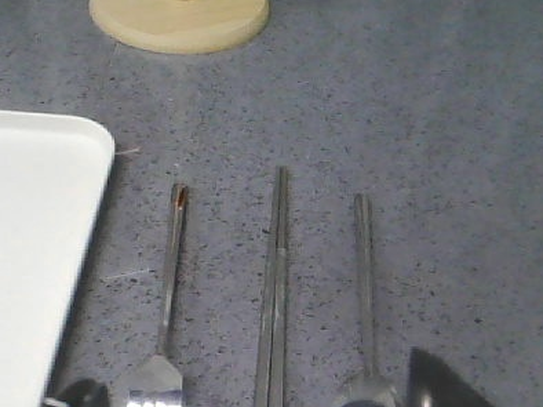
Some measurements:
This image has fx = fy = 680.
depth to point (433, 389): 10.3 centimeters
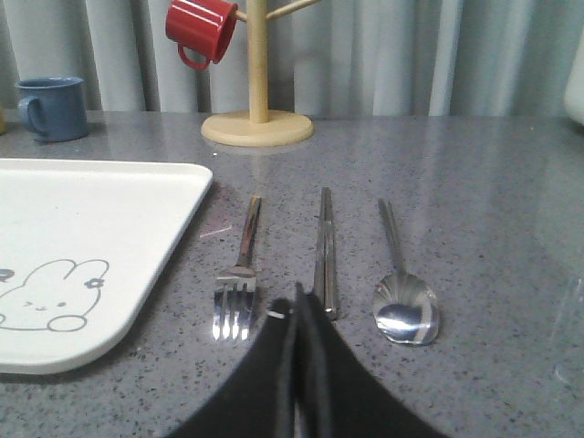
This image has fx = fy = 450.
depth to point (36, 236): 33.4 centimeters
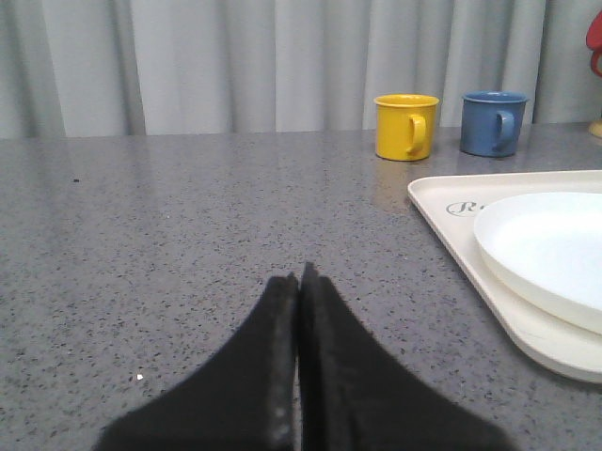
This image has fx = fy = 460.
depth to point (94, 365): 23.6 centimeters
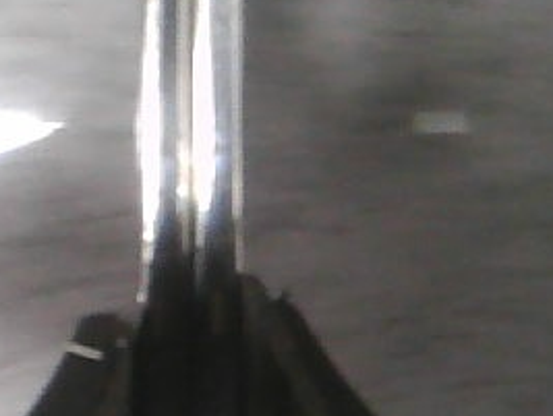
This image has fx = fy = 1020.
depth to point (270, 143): 14.5 centimeters
